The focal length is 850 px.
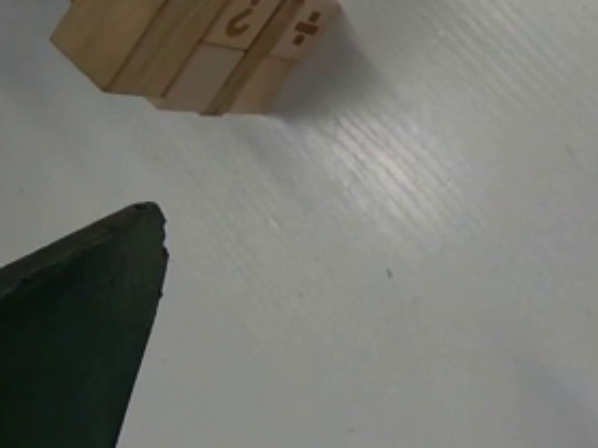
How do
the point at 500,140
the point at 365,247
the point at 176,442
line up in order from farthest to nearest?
the point at 176,442
the point at 365,247
the point at 500,140

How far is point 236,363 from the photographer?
38.9 centimetres

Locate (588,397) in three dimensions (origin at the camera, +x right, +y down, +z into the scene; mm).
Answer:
(111, 67, 318)

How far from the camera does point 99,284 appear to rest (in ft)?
0.425

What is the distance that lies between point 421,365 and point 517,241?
0.216 ft

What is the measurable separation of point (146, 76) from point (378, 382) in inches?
6.25

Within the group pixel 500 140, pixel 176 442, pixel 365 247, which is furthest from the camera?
pixel 176 442

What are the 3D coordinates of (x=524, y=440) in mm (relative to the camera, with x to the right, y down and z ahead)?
(89, 85, 331)

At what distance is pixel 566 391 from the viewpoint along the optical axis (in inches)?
12.66

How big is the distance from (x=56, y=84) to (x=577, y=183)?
0.835 feet

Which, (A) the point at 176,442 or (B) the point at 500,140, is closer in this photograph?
(B) the point at 500,140

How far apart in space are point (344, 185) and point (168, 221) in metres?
0.089

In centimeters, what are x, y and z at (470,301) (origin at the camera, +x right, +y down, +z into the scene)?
(6.9, 3.1, 33.6)

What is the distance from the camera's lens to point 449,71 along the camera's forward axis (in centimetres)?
33.2

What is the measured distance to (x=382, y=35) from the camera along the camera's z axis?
344 mm

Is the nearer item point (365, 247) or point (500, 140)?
point (500, 140)

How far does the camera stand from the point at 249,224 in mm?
380

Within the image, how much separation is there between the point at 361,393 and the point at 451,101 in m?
0.127

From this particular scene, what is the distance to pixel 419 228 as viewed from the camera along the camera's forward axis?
344 mm

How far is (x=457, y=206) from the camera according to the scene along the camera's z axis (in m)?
0.335

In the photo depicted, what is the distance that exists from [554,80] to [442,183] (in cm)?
6.1

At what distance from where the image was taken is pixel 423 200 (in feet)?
1.121
